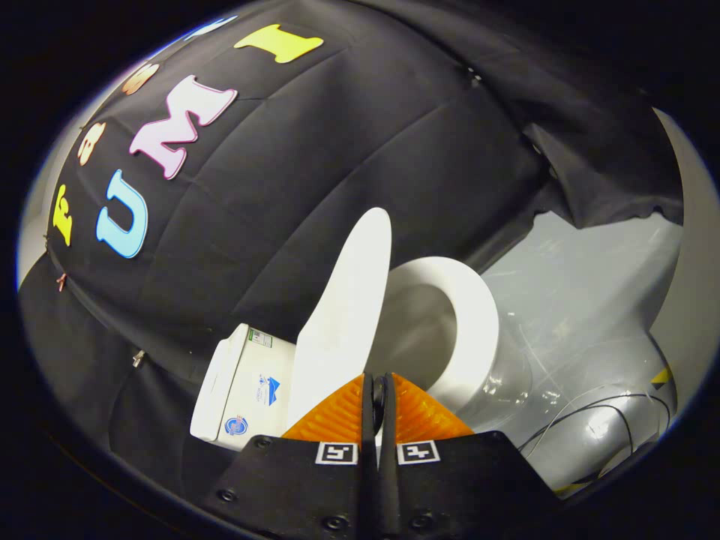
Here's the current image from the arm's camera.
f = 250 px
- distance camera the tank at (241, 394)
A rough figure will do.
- It's about 39 centimeters away.
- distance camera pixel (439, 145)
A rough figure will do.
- It's about 62 centimeters away.
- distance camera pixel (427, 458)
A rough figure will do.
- It's about 5 centimeters away.
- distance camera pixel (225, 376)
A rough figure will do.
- It's about 42 centimeters away.
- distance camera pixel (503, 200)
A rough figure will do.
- It's about 74 centimeters away.
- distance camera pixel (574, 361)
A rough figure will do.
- It's about 39 centimeters away.
